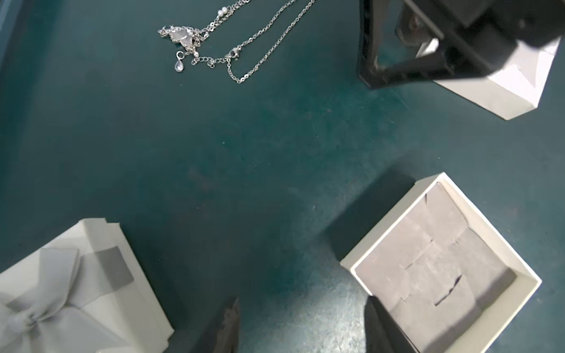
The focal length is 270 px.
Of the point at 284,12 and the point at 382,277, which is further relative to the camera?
the point at 284,12

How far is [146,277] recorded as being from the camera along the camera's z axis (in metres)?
0.173

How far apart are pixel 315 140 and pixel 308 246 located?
0.064 metres

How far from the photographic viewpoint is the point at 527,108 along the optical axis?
0.152 m

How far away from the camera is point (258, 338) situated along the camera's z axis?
0.543ft

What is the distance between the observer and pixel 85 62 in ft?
0.635

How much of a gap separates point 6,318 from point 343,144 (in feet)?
0.618

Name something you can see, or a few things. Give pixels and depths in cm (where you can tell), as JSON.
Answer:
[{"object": "grey bow", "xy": [55, 319], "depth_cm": 13.4}, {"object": "thin silver chain necklace", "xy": [183, 35]}]

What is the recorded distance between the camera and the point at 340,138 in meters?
0.180

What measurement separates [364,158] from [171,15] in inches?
6.56

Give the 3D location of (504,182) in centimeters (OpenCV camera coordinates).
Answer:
(14.8, 0.3, 17.2)

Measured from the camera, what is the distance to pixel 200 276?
171 mm

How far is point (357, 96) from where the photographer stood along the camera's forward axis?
0.602 feet

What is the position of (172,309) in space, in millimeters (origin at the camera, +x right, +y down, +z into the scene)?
(-64, 73, 170)

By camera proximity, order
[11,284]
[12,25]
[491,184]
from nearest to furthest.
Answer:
1. [11,284]
2. [491,184]
3. [12,25]

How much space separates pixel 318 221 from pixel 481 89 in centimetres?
13.1

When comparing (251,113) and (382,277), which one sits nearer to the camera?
(382,277)

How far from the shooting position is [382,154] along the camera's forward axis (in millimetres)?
178
